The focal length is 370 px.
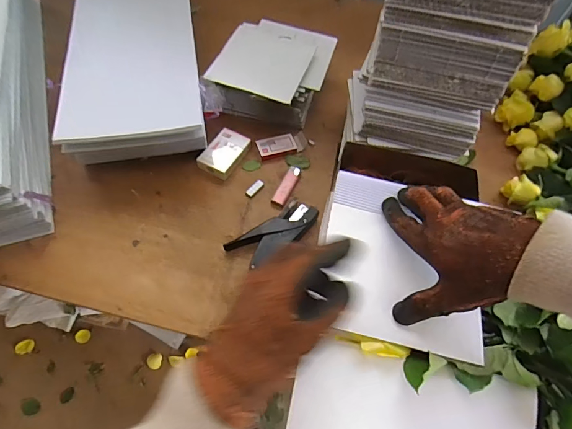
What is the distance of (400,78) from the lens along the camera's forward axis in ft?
1.524

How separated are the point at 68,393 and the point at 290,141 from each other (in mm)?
1125

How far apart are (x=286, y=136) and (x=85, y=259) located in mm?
384

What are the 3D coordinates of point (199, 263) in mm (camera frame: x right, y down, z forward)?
(-130, 73, 556)

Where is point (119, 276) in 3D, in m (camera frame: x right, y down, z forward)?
(-0.241, 0.089, 0.534)

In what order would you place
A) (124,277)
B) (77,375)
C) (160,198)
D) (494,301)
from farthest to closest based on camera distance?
(77,375), (160,198), (124,277), (494,301)

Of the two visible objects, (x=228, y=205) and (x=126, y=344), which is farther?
(x=126, y=344)

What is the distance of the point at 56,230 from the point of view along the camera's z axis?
0.567 m

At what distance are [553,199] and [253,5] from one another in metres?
0.868

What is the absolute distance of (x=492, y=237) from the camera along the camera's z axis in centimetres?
28.1

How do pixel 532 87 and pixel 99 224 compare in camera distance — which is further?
pixel 532 87

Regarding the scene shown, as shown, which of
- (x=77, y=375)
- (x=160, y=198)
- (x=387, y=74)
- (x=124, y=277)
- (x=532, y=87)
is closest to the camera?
(x=387, y=74)

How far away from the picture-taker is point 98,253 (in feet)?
1.793

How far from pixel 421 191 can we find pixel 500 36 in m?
0.201

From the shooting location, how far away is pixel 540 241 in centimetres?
25.1

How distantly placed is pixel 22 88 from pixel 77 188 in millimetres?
189

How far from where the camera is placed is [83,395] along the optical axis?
1.186 meters

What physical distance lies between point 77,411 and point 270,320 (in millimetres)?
1253

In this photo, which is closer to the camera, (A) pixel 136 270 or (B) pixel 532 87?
(A) pixel 136 270

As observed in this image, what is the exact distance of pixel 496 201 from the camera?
650 millimetres

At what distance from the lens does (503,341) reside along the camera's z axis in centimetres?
34.6

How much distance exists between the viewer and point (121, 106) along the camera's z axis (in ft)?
1.918

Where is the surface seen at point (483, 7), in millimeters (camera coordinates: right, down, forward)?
(203, -214, 381)
